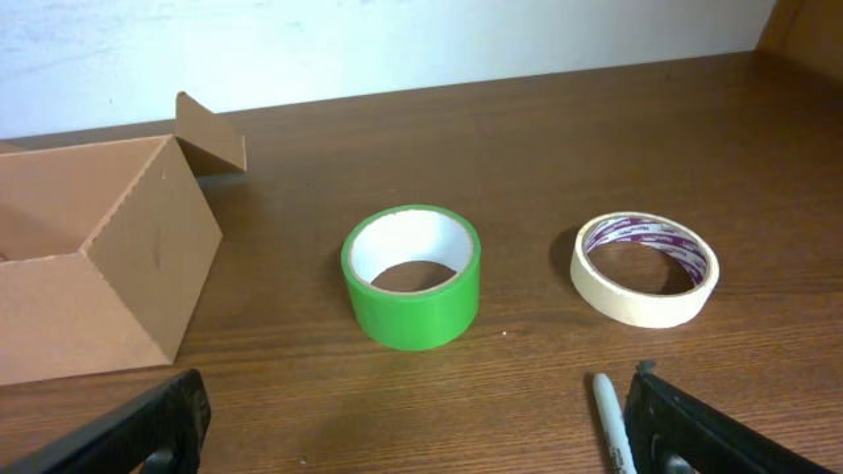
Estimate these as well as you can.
In a horizontally flipped copy of this photo, is the cream tape roll at pixel x=646, y=303 to the right or left of the green tape roll at pixel x=411, y=312?
=> left
If the camera image were accidentally flipped horizontally twice, which side of the gripper would the cream tape roll at pixel x=646, y=303 be on, right or left?
=> right
If this photo were flipped left to right, would the green tape roll at pixel x=411, y=312 appear to the right or left of the white marker at pixel x=611, y=424?
=> right
